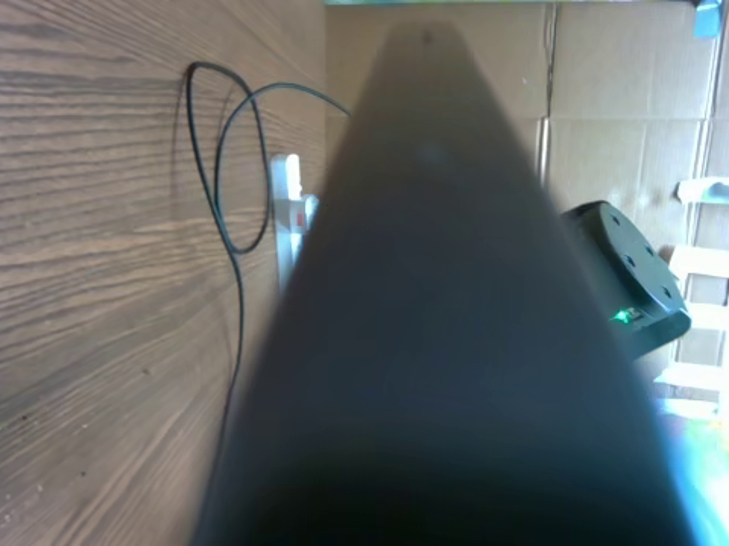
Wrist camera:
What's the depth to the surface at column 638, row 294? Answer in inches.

By my estimate, the surface at column 638, row 294 is 7.9 inches from the camera.

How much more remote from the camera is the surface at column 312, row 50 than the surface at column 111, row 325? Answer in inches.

Depth-wise, the surface at column 312, row 50 exceeds the surface at column 111, row 325 by 20.5 inches.

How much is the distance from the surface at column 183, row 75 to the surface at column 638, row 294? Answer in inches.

Going straight from the surface at column 183, row 75 to the surface at column 638, row 294 covers 15.2 inches.

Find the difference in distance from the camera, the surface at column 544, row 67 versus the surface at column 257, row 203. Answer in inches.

The surface at column 544, row 67 is farther from the camera than the surface at column 257, row 203 by 13.1 inches.

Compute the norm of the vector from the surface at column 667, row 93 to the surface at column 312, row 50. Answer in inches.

The distance from the surface at column 667, row 93 to the surface at column 312, row 50 is 26.5 inches.

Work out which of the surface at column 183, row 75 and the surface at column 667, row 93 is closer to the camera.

Between the surface at column 183, row 75 and the surface at column 667, row 93, the one closer to the camera is the surface at column 183, row 75.

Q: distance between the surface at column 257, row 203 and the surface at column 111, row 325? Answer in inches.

A string stretched from the surface at column 257, row 203 to the surface at column 111, row 325 would measure 11.8 inches.

